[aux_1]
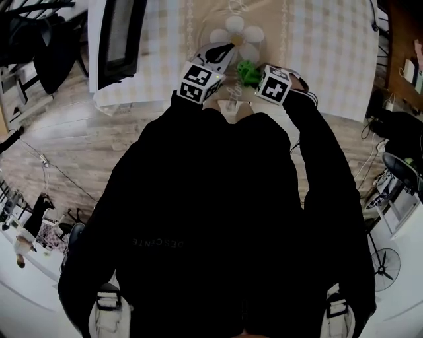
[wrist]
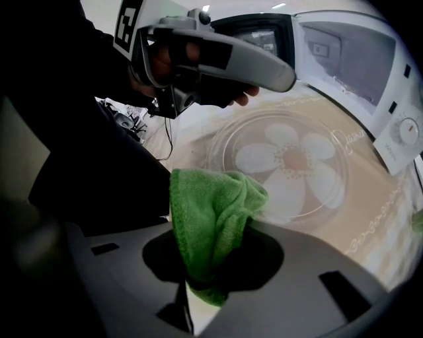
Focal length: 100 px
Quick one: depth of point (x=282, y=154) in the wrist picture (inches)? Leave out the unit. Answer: 5.6
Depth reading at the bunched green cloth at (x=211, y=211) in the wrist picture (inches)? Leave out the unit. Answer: 3.0
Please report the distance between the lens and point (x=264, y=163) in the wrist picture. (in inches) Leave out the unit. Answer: 5.8
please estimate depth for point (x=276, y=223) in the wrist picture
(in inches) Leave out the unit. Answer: 4.1
